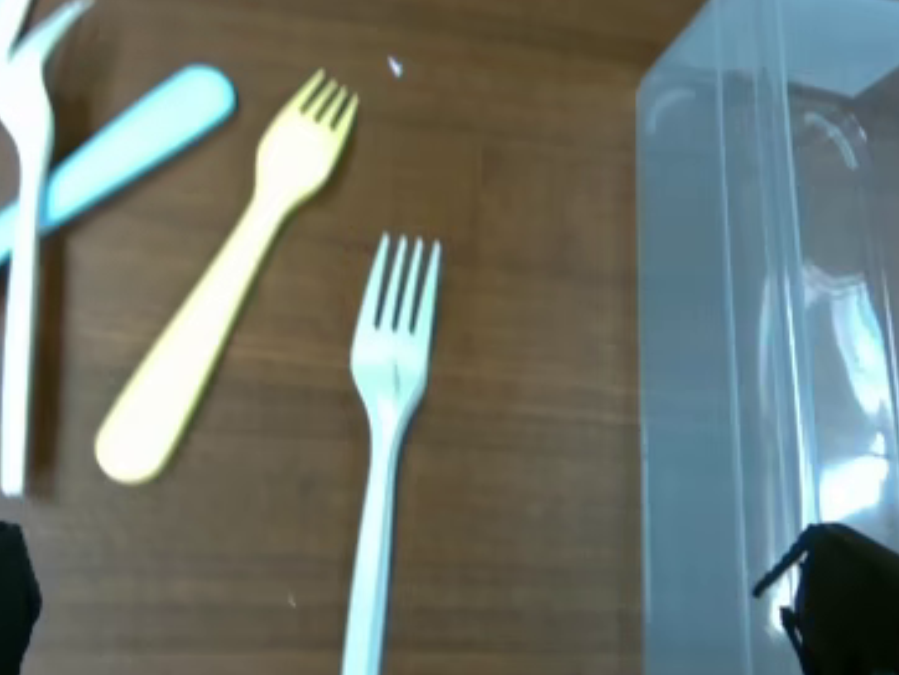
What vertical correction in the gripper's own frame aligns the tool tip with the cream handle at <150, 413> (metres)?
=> The gripper should go 0.079 m down.
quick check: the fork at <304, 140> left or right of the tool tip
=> Going by the photo, left.
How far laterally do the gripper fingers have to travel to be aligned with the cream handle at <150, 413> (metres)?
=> Looks like 0.085 m left.
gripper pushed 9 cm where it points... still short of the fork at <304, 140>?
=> Yes
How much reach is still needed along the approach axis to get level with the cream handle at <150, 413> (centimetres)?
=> 14.0 cm along the approach axis.
